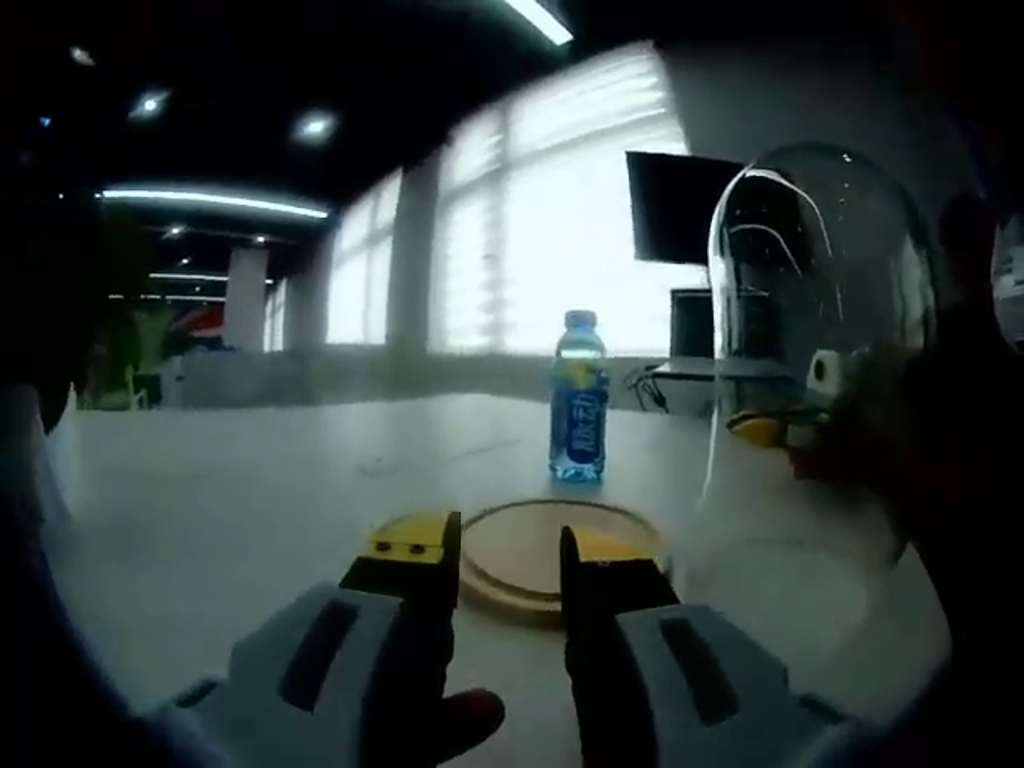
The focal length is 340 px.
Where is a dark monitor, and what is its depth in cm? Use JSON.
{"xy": [680, 204], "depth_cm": 86.3}
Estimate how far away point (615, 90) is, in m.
1.400
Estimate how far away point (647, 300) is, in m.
1.419
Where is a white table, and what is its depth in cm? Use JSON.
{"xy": [242, 496], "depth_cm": 26.2}
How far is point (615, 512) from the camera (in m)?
0.281
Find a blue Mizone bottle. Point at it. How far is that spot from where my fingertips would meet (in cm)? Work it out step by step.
Where the fingertips would meet: pixel (513, 503), depth: about 12.4 cm
Blue Mizone bottle: pixel (578, 399), depth: about 40.1 cm
Ahead = object depth - fingertip depth = 40.1 - 12.4 = 27.7 cm
Right of the fingertips: about 7.2 cm
Down from the fingertips: about -1.9 cm
Distance = sqrt(ahead^2 + right^2 + down^2) = sqrt(27.7^2 + 7.2^2 + (-1.9)^2) = 28.7 cm
